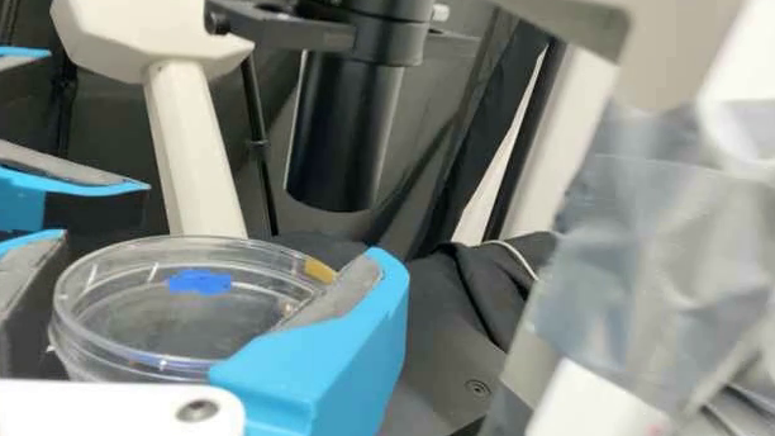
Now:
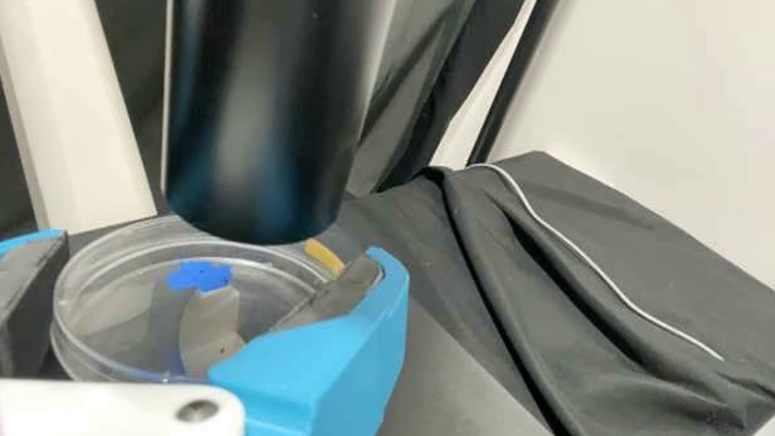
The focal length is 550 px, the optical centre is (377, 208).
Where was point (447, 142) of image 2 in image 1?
[461, 228]
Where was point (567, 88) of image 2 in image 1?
[560, 176]
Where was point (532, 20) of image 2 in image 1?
[523, 128]
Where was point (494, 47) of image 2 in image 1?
[495, 148]
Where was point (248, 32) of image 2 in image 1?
[335, 107]
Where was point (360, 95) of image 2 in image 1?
[382, 135]
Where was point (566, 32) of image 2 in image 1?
[554, 131]
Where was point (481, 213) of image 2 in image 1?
[490, 278]
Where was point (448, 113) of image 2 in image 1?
[461, 203]
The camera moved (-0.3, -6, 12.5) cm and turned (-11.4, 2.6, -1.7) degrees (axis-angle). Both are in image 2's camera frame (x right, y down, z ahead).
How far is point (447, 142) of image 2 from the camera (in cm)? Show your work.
Match in image 1: (461, 228)
Lens distortion: small
Corrected for the turn = (461, 228) rotated by (11.4, -2.6, 1.7) degrees = (437, 120)
Shift in y = 120 - 142 = -22 px
Pixels from centre = 120 - 208 = -88 px
Depth = (focal length · move down - pixels from centre · move ahead) / shift = (550 · (-6) - (-88) · 12.5) / (-22) = (-3300 - (-1100)) / (-22) = -2200 / (-22) = 100.0 cm
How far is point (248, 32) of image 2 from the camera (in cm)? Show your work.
Match in image 1: (335, 107)
Lens distortion: small
Corrected for the turn = (335, 107) rotated by (11.4, -2.6, 1.7) degrees = (311, -15)
Shift in x = 311 - 248 = 63 px
Pixels from centre = 311 - 377 = -66 px
Depth = (focal length · move right - pixels from centre · move ahead) / shift = (550 · (-0.3) - (-66) · 12.5) / 63 = (-165 - (-825)) / 63 = 660 / 63 = 10.5 cm
